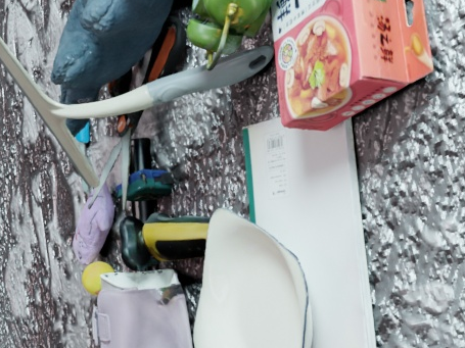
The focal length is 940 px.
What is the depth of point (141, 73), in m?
0.988
